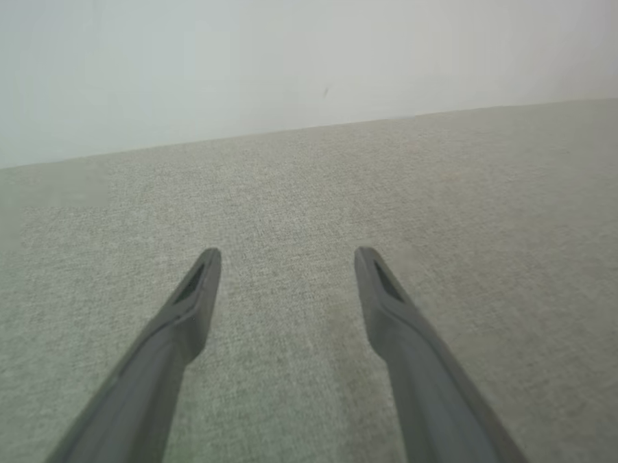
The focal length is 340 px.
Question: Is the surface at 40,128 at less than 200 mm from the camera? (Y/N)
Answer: N.

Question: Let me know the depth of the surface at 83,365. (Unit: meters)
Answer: ~0.108 m.

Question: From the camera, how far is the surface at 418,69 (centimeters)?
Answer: ~52.9 cm.

